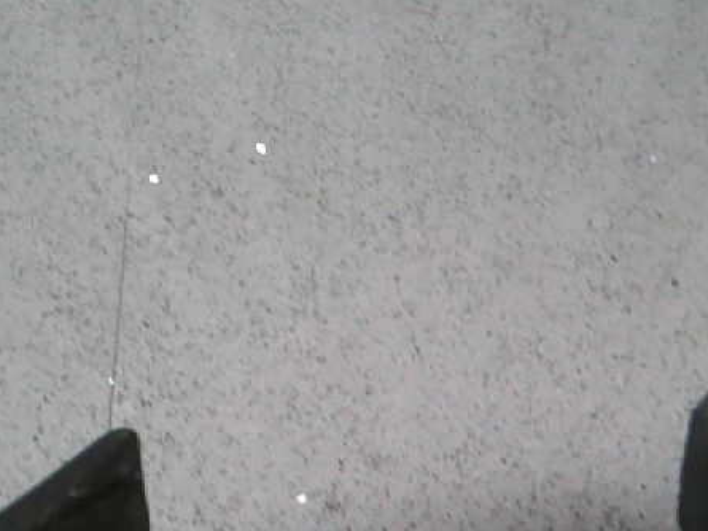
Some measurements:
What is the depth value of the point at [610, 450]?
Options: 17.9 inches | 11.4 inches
11.4 inches
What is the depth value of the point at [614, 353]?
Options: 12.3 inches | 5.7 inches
12.3 inches
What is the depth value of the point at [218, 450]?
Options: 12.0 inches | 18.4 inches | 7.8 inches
12.0 inches
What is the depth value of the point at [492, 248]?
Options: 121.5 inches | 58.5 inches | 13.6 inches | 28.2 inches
13.6 inches
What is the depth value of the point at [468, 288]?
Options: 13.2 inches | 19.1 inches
13.2 inches
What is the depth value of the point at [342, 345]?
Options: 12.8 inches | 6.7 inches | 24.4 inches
12.8 inches
